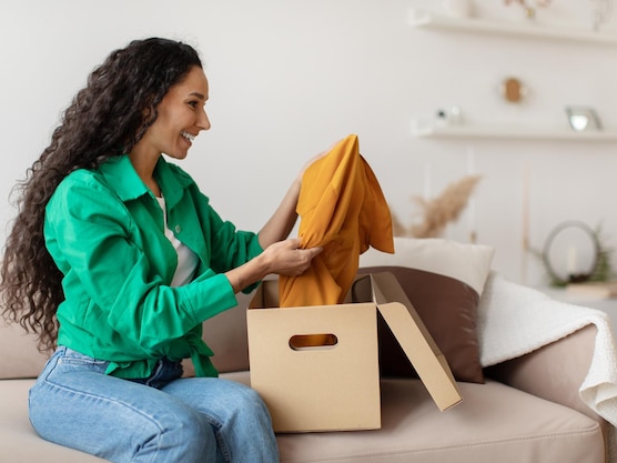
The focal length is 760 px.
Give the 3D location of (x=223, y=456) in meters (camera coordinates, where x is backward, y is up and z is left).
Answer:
(-1.59, -0.47, 0.18)

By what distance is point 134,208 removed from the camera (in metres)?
1.76

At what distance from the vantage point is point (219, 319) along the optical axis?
7.46ft

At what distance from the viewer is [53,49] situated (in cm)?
270

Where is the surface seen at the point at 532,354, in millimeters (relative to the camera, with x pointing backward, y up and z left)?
(-2075, -335, -608)

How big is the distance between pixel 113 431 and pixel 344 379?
1.62ft

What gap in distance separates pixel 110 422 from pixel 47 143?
145cm

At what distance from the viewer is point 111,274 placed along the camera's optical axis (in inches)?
63.1

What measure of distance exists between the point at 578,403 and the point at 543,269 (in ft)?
6.50

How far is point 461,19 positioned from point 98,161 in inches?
83.3

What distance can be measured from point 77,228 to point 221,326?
744 mm

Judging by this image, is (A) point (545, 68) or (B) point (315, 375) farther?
(A) point (545, 68)

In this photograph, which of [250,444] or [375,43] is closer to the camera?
[250,444]

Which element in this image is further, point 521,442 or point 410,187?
point 410,187

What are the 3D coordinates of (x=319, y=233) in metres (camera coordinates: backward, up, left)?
(-1.73, -0.01, -0.02)

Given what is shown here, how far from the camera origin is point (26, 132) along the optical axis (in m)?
2.69

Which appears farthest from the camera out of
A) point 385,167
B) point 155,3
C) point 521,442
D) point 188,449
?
point 385,167

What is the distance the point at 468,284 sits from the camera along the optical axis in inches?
89.1

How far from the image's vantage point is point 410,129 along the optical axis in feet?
11.1

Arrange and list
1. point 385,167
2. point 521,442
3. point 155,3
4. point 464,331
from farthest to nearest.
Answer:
point 385,167, point 155,3, point 464,331, point 521,442

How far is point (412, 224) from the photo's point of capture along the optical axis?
3.40m

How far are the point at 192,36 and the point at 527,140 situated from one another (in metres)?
1.72

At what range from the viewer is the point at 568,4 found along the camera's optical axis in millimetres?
3752
